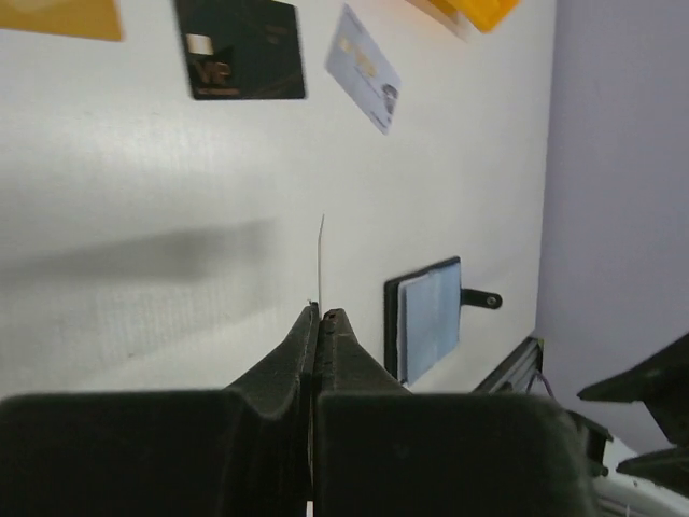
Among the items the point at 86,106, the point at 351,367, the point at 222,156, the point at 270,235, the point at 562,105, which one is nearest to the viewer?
the point at 351,367

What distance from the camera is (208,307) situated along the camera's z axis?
0.738ft

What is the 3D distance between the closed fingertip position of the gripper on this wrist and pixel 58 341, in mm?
114

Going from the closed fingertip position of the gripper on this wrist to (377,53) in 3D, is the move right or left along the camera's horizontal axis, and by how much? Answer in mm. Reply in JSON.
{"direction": "right", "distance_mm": 30}

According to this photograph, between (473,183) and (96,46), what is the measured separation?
42.1cm

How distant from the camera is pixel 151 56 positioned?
18.7 cm

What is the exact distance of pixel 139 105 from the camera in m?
0.19

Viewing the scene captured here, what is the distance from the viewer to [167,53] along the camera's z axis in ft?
0.63

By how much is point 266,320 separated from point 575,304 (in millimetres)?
740

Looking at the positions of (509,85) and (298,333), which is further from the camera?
(509,85)

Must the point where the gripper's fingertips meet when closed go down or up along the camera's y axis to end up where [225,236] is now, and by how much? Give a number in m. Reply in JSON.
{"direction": "up", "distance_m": 0.034}

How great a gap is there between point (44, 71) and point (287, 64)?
133mm

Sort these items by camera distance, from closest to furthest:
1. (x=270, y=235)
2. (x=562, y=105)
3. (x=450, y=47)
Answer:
1. (x=270, y=235)
2. (x=450, y=47)
3. (x=562, y=105)

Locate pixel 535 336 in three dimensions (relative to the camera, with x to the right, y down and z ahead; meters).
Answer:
(0.388, 0.150, 0.865)

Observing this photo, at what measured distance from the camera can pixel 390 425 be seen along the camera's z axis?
3.1cm

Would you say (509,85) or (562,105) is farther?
(562,105)

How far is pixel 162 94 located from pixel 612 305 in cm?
83.2

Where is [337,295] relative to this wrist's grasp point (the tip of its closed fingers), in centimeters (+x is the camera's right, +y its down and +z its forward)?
(-0.1, 0.5, 16.5)

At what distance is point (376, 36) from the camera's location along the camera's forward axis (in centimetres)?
32.2

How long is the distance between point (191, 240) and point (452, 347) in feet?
1.16

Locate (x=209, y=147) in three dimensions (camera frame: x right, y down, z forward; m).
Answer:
(-0.071, -0.060, 0.216)

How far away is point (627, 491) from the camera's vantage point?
20.15 inches

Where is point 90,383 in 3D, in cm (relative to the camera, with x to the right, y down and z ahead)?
(-11.1, 5.2, 18.1)

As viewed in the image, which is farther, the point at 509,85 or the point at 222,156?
the point at 509,85

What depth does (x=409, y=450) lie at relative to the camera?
30 millimetres

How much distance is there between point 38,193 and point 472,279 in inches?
18.36

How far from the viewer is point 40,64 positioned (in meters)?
0.16
